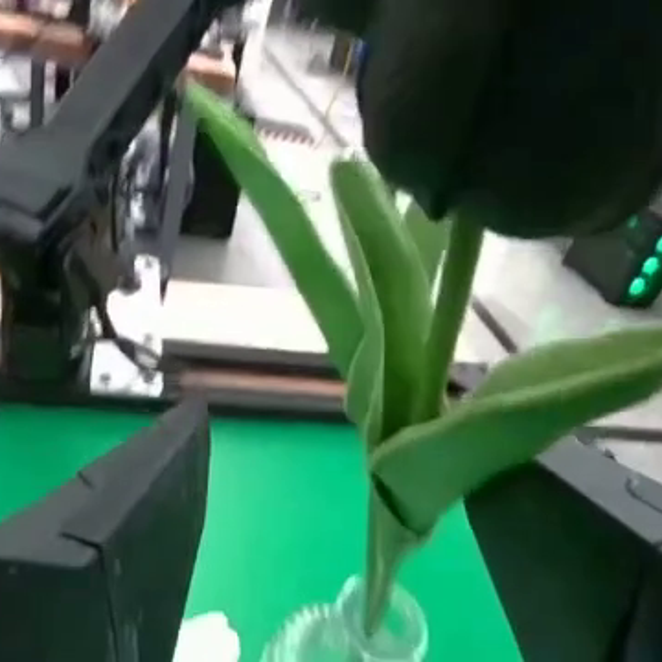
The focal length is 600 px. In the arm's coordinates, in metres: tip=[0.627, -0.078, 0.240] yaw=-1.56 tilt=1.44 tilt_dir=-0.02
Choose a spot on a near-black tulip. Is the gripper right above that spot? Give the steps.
Near-black tulip: pixel (543, 111)
Spot straight below the gripper: (321, 428)
Offset right in the picture ≈ 0.004 m
Offset up in the picture ≈ -0.025 m (measured in the arm's xy plane; from this camera angle, the point appears above the landing spot)
Picture right, in the arm's axes = (cos(yaw), sin(yaw)) = (cos(-1.56), sin(-1.56)) = (0.011, -1.000)
Picture up, in the arm's axes = (-sin(yaw), cos(yaw)) = (1.000, 0.011)
Move = offset right × picture right + offset up × picture up = 0.004 × (0.011, -1.000) + (-0.025) × (1.000, 0.011) = (-0.025, -0.004) m
Target = tip + move = (0.627, -0.078) + (-0.025, -0.004) = (0.602, -0.082) m
Length of the move = √((-0.025)² + (-0.004)²) = 0.025 m
Lined up (within 0.02 m)? 0.025 ≥ 0.02, so no
